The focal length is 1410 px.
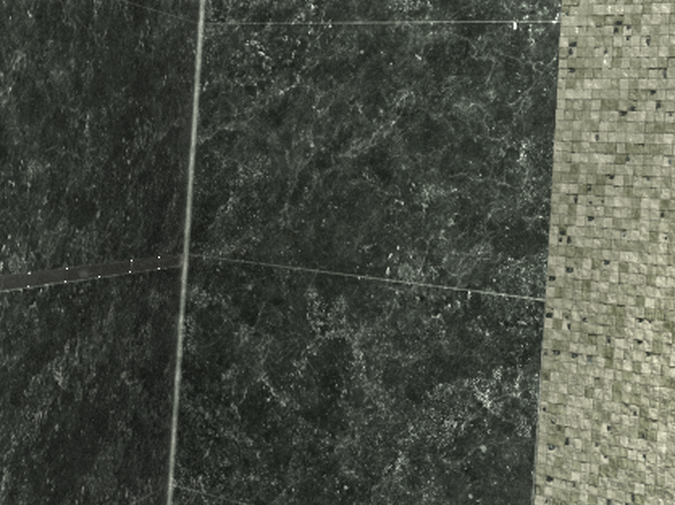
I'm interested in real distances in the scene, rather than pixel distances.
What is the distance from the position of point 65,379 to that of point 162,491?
0.63m

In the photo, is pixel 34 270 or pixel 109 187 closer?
pixel 34 270

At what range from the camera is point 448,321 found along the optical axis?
9.57 ft

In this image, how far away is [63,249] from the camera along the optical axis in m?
2.86

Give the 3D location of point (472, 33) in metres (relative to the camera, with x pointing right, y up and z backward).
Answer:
(0.28, 0.45, -2.87)

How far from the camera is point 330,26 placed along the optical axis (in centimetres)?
314

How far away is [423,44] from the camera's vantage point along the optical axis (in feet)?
9.69

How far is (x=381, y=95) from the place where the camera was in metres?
3.03

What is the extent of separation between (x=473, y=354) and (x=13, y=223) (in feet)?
3.01

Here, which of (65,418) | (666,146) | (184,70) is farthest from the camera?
(184,70)

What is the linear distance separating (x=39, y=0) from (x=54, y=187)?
0.36 metres

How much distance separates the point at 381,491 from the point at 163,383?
64 cm

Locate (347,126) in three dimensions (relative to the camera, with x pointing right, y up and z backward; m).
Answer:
(0.02, 0.28, -3.10)

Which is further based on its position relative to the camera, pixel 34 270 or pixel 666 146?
pixel 34 270

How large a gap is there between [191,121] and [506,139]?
0.92m

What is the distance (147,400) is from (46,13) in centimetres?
100

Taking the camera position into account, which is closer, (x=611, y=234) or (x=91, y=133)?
(x=611, y=234)

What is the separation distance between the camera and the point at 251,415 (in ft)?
10.8

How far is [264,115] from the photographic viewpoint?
3.28 meters

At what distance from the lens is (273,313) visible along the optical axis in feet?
10.7

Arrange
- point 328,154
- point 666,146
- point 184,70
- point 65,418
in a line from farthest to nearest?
1. point 184,70
2. point 328,154
3. point 65,418
4. point 666,146

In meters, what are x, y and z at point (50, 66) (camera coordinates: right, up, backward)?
(-0.53, 0.35, -2.75)

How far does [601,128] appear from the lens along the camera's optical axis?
266 cm
